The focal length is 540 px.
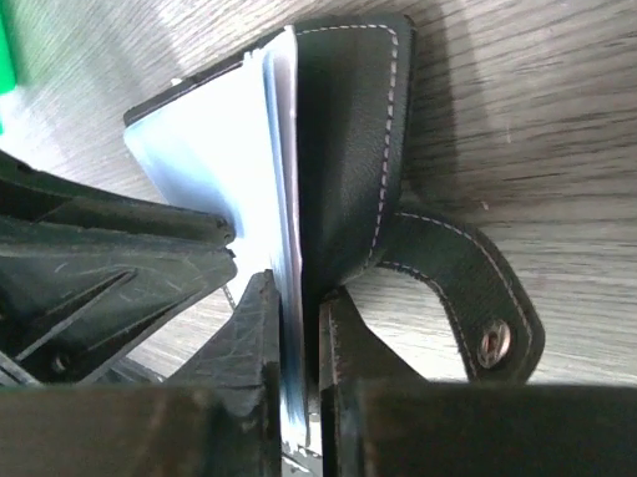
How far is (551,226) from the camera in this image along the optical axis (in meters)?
0.12

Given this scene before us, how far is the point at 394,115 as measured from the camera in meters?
0.12

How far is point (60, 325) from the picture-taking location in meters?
0.19

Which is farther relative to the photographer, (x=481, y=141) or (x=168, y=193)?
(x=168, y=193)

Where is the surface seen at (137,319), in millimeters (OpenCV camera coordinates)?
(-67, 30, 201)

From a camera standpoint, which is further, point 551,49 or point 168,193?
point 168,193

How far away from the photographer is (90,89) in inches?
10.64

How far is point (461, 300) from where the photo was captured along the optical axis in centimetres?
12.6

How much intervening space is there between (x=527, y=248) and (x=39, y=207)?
167mm

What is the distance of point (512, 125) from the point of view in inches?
4.52

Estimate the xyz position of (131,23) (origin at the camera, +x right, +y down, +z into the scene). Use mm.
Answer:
(-73, -85, 209)

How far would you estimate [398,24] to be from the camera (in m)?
0.11

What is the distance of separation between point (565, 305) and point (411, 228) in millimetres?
40

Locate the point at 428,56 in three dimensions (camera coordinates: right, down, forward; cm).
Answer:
(2.5, -4.1, 12.1)

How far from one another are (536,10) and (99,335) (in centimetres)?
17.7

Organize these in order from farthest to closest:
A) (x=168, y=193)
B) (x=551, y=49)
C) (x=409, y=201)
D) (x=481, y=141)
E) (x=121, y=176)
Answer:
(x=121, y=176) → (x=168, y=193) → (x=409, y=201) → (x=481, y=141) → (x=551, y=49)

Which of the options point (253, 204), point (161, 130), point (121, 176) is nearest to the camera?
point (253, 204)

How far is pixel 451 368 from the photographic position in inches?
6.68

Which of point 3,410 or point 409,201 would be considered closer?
point 3,410

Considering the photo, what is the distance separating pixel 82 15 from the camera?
237mm

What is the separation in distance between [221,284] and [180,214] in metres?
0.03

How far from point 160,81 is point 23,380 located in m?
0.12
